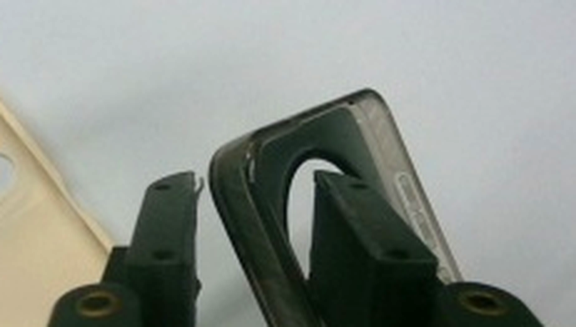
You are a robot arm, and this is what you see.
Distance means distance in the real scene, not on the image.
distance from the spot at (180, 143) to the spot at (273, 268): 15 cm.
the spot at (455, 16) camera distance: 32 cm.
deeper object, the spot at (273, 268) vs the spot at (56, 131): The spot at (56, 131).
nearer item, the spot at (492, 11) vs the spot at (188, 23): The spot at (188, 23).
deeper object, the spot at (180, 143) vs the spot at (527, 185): The spot at (527, 185).
